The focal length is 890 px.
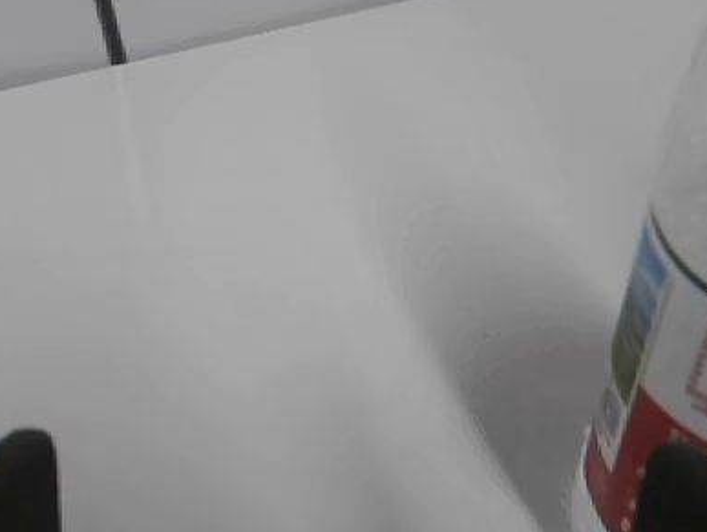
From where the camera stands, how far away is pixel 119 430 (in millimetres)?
279

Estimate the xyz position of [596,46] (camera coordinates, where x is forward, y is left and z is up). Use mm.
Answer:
(451, -122, 110)

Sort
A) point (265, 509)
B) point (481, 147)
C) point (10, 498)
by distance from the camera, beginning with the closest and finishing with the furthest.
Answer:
point (10, 498)
point (265, 509)
point (481, 147)

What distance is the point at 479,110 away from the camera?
40.9cm

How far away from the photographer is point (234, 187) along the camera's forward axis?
36.8cm

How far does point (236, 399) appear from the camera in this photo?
29.1cm

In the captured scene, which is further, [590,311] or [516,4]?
[516,4]

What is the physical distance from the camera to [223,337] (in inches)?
12.20

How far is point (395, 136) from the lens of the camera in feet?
1.297

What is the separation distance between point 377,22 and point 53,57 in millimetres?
176

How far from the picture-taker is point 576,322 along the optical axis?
0.315 metres

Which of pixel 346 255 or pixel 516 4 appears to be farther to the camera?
pixel 516 4

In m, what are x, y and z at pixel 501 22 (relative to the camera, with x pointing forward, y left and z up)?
(0.467, -0.077, 0.127)

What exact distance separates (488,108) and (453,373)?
0.159 meters

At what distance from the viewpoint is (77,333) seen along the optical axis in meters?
0.307

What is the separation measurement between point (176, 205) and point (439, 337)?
0.122 metres

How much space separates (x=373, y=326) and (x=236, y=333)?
4.8 centimetres

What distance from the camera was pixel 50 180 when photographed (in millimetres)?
367

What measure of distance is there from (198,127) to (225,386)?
14.7 centimetres

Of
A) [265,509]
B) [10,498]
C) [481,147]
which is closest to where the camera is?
[10,498]

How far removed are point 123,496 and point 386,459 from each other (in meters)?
0.078

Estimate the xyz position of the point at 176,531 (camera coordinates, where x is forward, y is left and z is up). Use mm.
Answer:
(255, 50, -75)

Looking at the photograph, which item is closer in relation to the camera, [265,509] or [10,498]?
[10,498]
